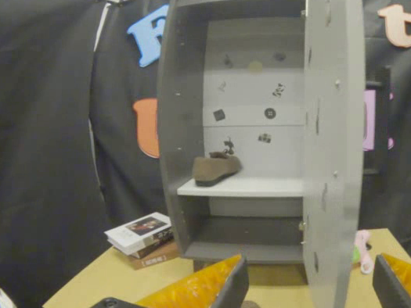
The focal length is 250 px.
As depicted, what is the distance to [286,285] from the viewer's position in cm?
62.6

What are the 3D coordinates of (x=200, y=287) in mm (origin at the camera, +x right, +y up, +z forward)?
(-10, -75, 111)

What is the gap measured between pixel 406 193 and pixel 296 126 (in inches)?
27.77

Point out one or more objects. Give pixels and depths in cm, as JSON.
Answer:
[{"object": "table", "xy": [111, 275], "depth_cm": 74.7}, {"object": "grey shoe cabinet", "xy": [237, 111], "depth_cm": 84.7}]

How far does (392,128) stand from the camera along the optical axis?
2.900ft

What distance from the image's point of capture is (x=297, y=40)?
2.466 feet

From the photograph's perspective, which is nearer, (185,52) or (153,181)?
(185,52)

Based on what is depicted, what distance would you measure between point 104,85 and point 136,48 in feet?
0.856

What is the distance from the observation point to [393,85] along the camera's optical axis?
0.842m

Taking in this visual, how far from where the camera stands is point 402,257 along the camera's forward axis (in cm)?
58.7

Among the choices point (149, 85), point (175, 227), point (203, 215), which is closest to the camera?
point (175, 227)

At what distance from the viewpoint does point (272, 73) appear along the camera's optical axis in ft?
2.606

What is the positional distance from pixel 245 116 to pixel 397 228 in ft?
3.237

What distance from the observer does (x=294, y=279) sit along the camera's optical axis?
64.7cm

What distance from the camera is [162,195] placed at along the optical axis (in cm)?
117.9

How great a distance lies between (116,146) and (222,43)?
2.406 ft

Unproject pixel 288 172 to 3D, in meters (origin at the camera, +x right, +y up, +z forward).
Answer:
(0.275, -0.071, 0.806)

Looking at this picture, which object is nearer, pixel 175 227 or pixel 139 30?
pixel 175 227
